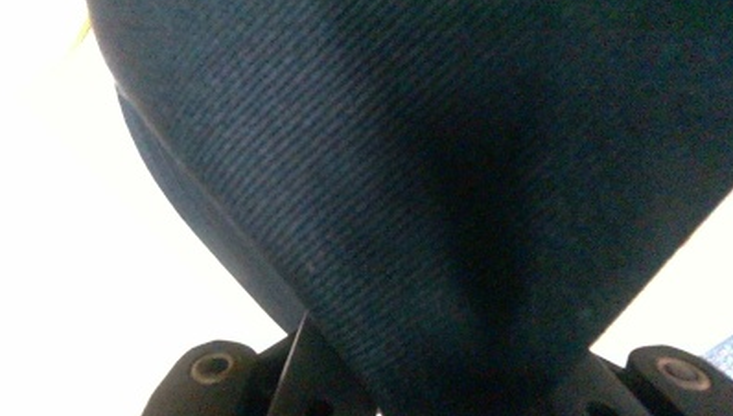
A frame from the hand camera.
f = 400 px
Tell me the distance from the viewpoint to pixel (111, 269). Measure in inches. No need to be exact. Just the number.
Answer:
8
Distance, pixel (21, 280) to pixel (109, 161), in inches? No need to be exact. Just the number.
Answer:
3
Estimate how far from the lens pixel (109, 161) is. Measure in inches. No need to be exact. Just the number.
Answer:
8
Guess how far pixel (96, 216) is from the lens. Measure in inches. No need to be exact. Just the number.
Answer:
8
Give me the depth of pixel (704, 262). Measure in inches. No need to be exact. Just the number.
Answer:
9
